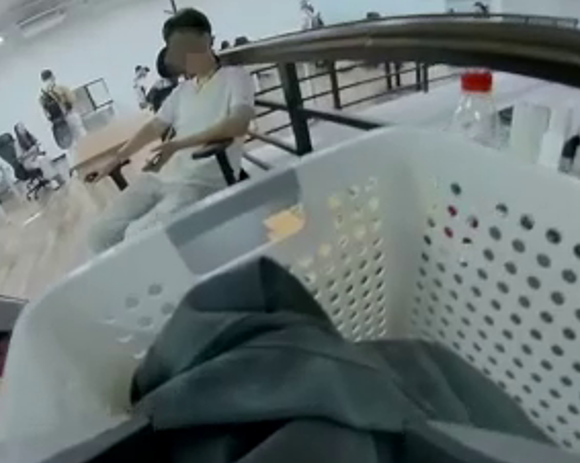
(1) Estimate the real-world distance between the dark garment located at (292,375) and the spot at pixel (236,205). Give it in meters.
Solution: 0.095 m
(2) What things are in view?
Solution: A white perforated basket, dark cloth, a bottle with a red cap, a dark railing, tables, chairs and several people are in view.
(3) Please tell me the depth of the dark garment located at (292,375) as seen from the camera. Give it in meters.
Solution: 0.132 m
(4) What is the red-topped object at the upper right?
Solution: It is a clear bottle with a red cap.
(5) Work out how far the spot at pixel (226,324) is from the camera's viewpoint. Give it in meters.
Solution: 0.154 m
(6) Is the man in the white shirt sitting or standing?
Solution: Sitting
